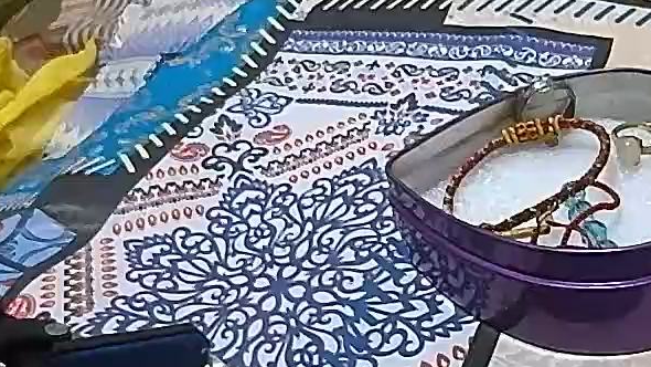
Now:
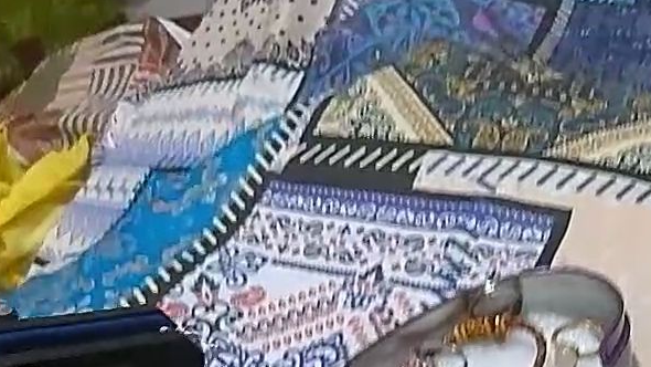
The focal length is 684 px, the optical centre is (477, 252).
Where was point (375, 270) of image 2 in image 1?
[408, 99]
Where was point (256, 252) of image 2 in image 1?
[279, 93]
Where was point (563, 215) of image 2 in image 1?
[603, 43]
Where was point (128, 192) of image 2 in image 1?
[139, 80]
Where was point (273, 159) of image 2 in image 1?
[294, 9]
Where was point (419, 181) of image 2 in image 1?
[451, 17]
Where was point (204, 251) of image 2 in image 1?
[224, 94]
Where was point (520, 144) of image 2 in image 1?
out of view
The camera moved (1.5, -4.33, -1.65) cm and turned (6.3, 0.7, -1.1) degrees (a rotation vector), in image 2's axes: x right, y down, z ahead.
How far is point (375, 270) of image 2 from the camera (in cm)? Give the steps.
Same point in image 1: (408, 99)
Lens distortion: small
Corrected for the turn = (408, 99) rotated by (-6.3, -0.7, 1.1) degrees = (403, 175)
Disparity in y = 175 - 270 = -95 px
Pixels from centre = 175 - 252 = -77 px
Depth = (focal length * move down - pixels from centre * move ahead) / disparity = (684 * (-4.33) - (-77) * (-1.65)) / (-95) = (-2961.72 - 127.05) / (-95) = -3088.77 / (-95) = 32.5 cm
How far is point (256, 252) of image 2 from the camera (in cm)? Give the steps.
Same point in image 1: (279, 93)
Lens distortion: too large to triangulate
Depth ≈ 34.2 cm
